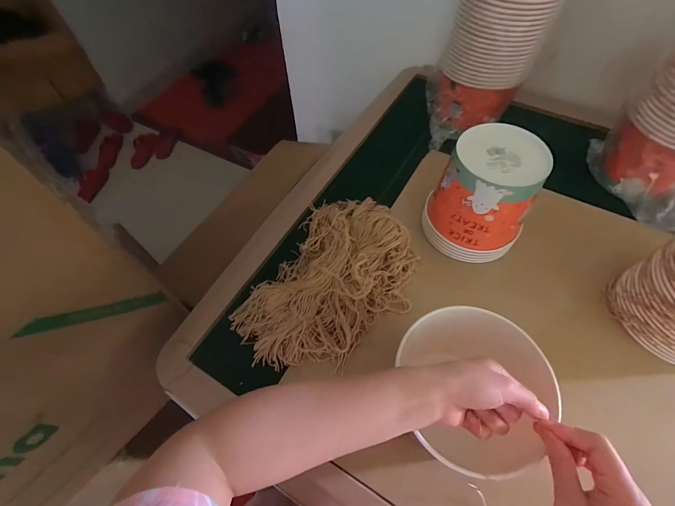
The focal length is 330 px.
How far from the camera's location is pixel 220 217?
105.9 centimetres

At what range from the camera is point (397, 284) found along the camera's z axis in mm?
529

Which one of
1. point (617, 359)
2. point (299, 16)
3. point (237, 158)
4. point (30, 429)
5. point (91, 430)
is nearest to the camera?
point (30, 429)

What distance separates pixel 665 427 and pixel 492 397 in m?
0.348

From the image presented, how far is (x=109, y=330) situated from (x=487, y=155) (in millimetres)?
624

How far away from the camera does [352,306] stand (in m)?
0.496

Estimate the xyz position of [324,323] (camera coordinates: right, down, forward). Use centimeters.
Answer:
(-1.9, 10.4, 49.1)

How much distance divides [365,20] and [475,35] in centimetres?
70.8

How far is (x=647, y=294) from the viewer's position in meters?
0.458

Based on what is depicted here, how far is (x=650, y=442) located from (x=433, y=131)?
2.012 ft

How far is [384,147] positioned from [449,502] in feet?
2.300

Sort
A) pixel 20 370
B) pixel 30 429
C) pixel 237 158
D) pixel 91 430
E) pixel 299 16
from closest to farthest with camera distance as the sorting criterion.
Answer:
1. pixel 20 370
2. pixel 30 429
3. pixel 91 430
4. pixel 299 16
5. pixel 237 158

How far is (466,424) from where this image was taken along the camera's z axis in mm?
327

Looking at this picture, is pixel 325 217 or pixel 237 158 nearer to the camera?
pixel 325 217

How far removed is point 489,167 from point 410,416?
0.347 metres

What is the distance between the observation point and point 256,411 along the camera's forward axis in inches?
11.45

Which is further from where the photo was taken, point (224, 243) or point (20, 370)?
point (224, 243)

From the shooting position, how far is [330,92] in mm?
1218

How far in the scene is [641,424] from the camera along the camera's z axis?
44.7 centimetres

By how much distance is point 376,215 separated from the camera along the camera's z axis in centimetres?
54.2

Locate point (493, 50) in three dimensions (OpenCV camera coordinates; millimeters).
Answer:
(258, -336, 549)

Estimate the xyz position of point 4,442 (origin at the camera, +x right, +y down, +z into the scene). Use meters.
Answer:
(-0.463, 0.263, 0.460)
